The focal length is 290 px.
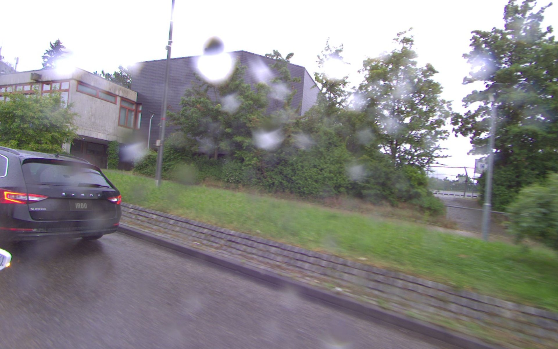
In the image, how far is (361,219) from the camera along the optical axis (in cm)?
746

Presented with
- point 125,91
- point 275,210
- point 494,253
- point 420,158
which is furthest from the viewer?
point 125,91

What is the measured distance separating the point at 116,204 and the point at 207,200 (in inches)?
146

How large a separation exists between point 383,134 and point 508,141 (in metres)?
5.57

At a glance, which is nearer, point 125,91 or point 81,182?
point 81,182

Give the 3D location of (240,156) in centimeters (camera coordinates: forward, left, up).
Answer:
(1612, 226, 139)

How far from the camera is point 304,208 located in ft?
27.1

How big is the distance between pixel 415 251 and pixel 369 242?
0.80m

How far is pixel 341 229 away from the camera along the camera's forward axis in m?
5.78

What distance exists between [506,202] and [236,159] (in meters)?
13.4

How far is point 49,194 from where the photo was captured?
12.2ft

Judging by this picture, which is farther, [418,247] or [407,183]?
[407,183]

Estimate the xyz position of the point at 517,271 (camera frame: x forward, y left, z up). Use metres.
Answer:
(4.43, -3.67, -1.32)

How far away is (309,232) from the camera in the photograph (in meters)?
5.69

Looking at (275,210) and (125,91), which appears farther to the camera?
(125,91)

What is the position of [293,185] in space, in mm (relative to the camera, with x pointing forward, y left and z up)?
(14398, -652, -160)

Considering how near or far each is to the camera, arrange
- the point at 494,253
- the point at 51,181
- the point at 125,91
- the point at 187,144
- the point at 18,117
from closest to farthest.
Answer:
the point at 51,181
the point at 494,253
the point at 18,117
the point at 187,144
the point at 125,91

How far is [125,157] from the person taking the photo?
102ft

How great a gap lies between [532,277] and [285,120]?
1179cm

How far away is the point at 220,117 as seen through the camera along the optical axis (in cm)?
1560

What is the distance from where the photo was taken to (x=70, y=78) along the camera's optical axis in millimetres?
21921

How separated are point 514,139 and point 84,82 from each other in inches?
1116

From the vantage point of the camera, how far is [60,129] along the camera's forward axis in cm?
1321
